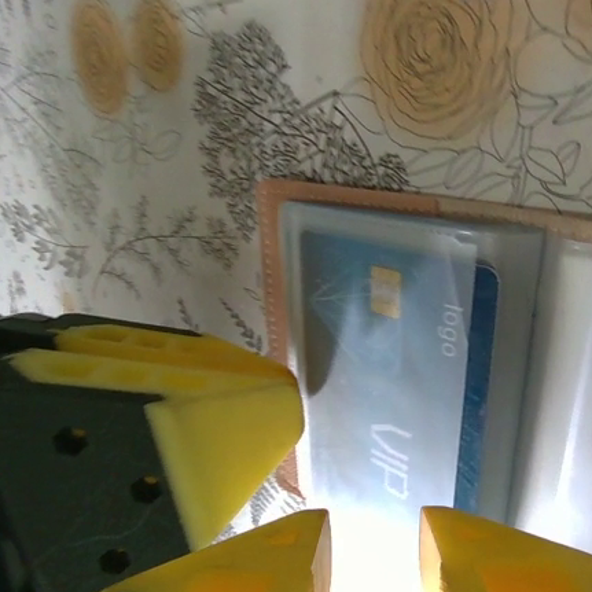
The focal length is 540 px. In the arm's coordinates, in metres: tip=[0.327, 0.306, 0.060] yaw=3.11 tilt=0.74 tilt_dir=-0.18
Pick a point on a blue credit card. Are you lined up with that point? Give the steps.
Blue credit card: at (394, 381)
Spot straight below the gripper: (474, 454)
Gap right in the picture ≈ -0.021 m
Gap up in the picture ≈ 0.011 m
Picture right, in the arm's axes = (cos(yaw), sin(yaw)) = (cos(3.11), sin(3.11)) = (-1.000, 0.032)
Picture up, in the arm's axes = (-sin(yaw), cos(yaw)) = (-0.032, -1.000)
Move = gap right × picture right + gap up × picture up = -0.021 × (-1.000, 0.032) + 0.011 × (-0.032, -1.000) = (0.021, -0.012) m
Target = tip + move = (0.327, 0.306) + (0.021, -0.012) = (0.348, 0.294) m
Distance to move = √(0.021² + (-0.012)²) = 0.024 m
Lined up (within 0.02 m)? 0.024 ≥ 0.02, so no
